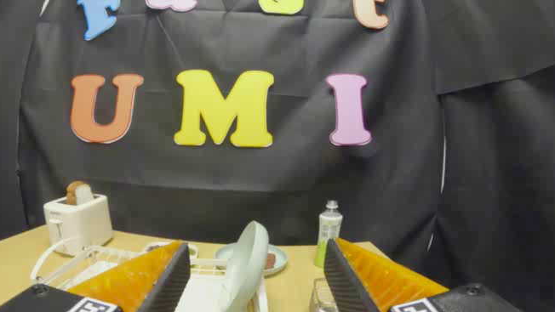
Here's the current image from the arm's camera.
<question>Between the white toaster at [77, 221] and the shallow dish at [275, 259], which is at greater depth?</question>
<answer>the shallow dish</answer>
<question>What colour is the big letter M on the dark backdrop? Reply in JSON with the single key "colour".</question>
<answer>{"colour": "yellow"}</answer>
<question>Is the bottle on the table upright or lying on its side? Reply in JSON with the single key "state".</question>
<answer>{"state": "upright"}</answer>
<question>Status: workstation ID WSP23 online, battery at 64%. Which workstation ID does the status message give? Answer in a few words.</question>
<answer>Workstation ID WSP23</answer>
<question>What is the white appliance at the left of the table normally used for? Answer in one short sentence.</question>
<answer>It is used for toasting slices of bread.</answer>
<question>Is the spot at [70, 253] nearer to the camera than the spot at [335, 31], or the other way round?</question>
<answer>the spot at [70, 253]</answer>
<question>What's the distance from my viewpoint to the spot at [272, 39]?</question>
<answer>92.6 cm</answer>
<question>Given the spot at [208, 284] and the spot at [204, 133], return the one closer to the camera.</question>
<answer>the spot at [208, 284]</answer>
